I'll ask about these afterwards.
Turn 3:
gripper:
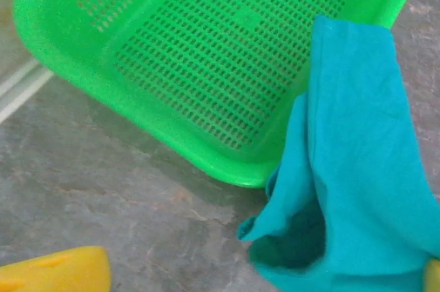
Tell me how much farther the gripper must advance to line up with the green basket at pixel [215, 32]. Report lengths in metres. 0.322
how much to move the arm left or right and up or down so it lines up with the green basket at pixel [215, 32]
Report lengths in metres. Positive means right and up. -0.069, 0.002
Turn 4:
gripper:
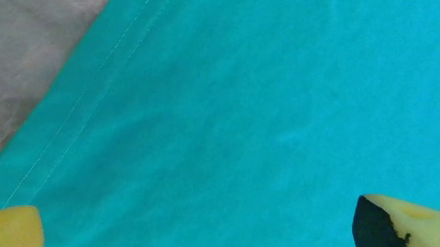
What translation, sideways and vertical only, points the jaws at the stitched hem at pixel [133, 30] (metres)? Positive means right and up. -0.024, 0.031
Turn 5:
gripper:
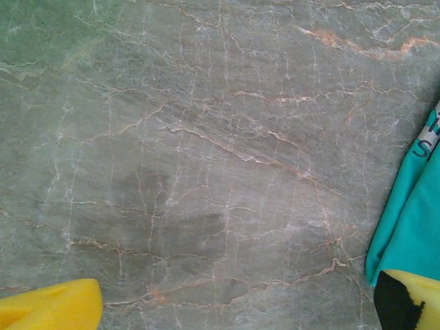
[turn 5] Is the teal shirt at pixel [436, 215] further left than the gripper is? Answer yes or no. no
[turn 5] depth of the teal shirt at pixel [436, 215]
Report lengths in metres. 0.210
